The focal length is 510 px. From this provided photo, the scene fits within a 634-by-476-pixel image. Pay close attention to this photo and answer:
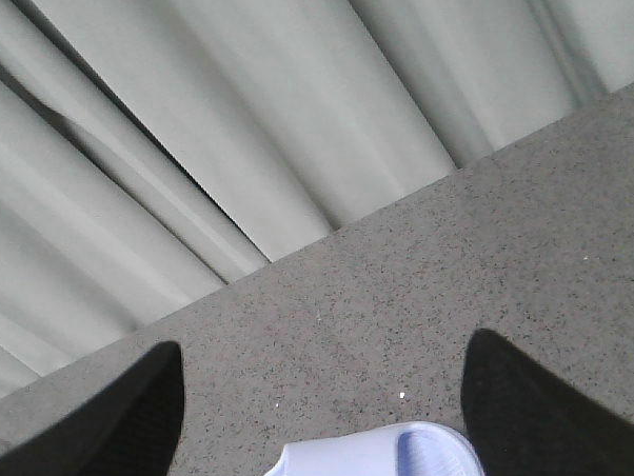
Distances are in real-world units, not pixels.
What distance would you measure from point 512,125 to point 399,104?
12.6 centimetres

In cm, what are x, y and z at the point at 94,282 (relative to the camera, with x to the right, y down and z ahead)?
(-31.9, 6.4, 74.9)

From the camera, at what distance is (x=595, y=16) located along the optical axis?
49.7cm

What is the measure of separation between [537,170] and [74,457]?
0.512 m

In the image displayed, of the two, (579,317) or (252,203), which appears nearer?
(579,317)

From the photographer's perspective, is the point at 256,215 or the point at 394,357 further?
the point at 256,215

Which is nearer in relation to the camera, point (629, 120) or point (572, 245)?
point (572, 245)

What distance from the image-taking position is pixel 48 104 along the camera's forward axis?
0.580 m

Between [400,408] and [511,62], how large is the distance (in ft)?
1.174

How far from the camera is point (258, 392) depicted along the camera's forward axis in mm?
507

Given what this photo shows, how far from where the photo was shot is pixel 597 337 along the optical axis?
1.148 ft

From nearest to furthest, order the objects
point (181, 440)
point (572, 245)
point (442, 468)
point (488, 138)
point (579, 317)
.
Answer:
1. point (442, 468)
2. point (579, 317)
3. point (572, 245)
4. point (181, 440)
5. point (488, 138)

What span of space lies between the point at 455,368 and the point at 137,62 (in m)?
0.421

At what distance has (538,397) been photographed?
8.4cm

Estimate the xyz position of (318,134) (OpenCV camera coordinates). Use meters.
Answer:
(0.002, -0.121, 0.602)

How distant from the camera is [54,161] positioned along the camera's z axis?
59.9 centimetres

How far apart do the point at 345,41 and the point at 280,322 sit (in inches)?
11.85

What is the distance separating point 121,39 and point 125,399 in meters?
0.509

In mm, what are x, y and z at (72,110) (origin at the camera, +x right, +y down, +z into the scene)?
(-266, -139, 567)

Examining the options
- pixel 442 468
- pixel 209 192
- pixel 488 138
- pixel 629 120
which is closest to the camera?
pixel 442 468

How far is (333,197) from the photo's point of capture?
0.651m

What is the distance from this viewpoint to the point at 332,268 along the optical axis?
0.589m

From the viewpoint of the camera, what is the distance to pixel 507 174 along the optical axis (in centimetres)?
52.9
